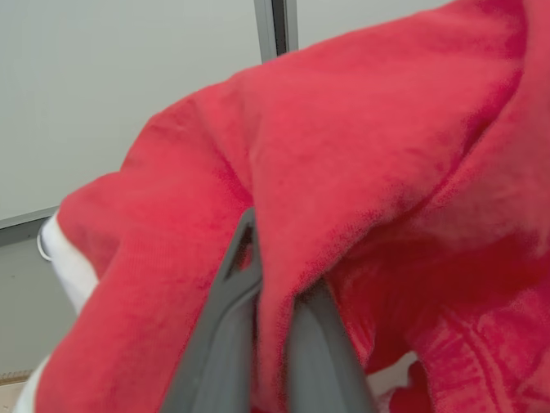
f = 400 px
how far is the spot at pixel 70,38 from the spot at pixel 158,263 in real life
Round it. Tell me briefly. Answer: Best guess: 27 inches.
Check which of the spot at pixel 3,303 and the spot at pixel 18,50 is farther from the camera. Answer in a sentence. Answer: I think the spot at pixel 3,303.
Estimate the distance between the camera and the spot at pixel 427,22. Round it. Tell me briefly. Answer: Estimated at 4 inches.
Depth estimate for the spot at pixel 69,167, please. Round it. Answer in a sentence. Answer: I'd say 30 inches.
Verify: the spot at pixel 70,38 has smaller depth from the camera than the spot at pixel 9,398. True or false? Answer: False.
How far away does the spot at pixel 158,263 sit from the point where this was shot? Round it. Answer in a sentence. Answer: That's 3 inches.
